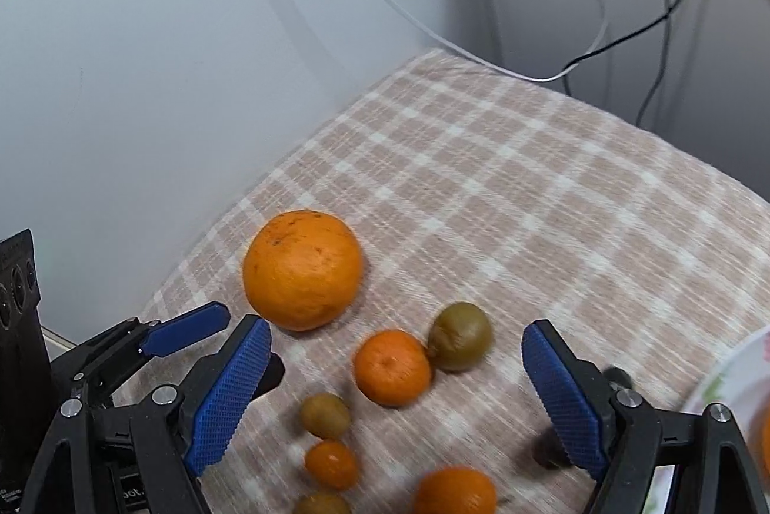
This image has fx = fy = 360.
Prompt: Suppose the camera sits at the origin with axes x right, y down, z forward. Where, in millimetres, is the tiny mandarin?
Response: (-30, 115, 145)

